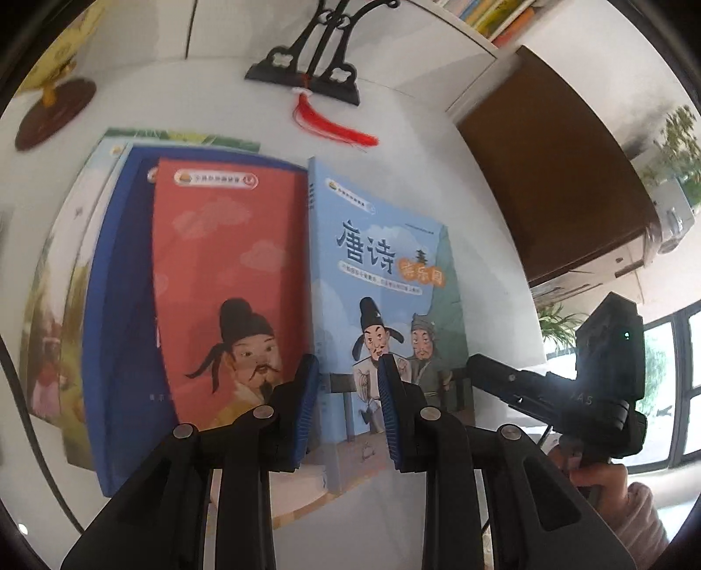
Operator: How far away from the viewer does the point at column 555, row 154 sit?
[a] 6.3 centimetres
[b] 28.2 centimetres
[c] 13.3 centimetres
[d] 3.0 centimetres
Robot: [b]
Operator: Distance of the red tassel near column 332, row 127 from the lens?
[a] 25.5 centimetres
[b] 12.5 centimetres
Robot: [a]
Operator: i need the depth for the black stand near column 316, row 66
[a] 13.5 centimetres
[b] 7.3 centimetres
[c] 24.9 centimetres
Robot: [c]
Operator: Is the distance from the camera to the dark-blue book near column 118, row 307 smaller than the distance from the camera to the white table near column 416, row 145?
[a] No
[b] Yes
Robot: [b]
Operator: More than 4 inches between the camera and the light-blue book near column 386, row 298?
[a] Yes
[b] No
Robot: [a]
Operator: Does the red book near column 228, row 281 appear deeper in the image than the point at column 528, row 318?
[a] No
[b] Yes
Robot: [a]
